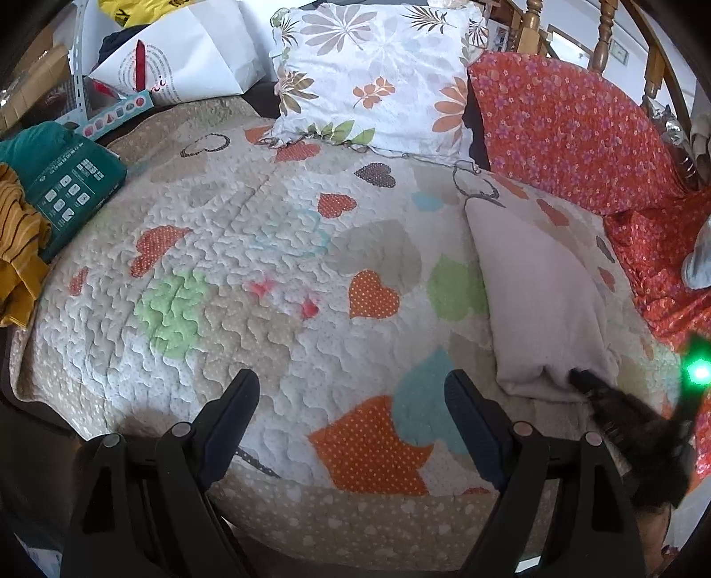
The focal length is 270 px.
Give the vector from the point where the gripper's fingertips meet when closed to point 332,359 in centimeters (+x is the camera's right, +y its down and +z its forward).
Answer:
(-1.7, 1.7, 9.3)

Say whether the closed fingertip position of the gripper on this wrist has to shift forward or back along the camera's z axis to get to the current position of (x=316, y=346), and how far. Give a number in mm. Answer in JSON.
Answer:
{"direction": "forward", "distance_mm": 98}

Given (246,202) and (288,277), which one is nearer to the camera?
(288,277)

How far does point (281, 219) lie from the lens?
0.34m

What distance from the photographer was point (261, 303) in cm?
24.7

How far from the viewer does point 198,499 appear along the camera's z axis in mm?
43

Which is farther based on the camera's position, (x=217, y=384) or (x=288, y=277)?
(x=288, y=277)

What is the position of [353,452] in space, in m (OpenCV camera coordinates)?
(0.001, 0.117, 0.183)

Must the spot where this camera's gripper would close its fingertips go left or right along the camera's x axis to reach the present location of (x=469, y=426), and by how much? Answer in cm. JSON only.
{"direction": "right", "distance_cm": 4.1}

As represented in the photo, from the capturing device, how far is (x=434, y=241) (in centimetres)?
34.0

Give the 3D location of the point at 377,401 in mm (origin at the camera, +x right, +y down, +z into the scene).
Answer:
(20, 83, 206)

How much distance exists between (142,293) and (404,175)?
434 millimetres

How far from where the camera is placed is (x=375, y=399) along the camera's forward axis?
207 mm

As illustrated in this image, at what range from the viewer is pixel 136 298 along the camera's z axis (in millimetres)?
223

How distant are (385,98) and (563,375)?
1.720ft

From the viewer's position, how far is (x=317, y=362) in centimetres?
22.0

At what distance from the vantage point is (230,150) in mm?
433

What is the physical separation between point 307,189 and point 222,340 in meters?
0.27

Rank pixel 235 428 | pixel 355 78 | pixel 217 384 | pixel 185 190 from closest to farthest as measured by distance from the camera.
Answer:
pixel 235 428
pixel 217 384
pixel 185 190
pixel 355 78

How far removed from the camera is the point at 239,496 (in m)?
0.16

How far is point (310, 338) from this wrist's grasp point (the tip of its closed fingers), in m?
0.11

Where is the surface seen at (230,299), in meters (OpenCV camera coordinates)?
(-0.117, 0.002, 0.243)

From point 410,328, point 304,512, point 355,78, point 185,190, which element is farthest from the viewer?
point 355,78

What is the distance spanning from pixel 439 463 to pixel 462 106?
0.59 m

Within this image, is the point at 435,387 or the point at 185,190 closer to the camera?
the point at 435,387

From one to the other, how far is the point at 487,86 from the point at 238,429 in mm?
691

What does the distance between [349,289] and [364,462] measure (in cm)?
16.4
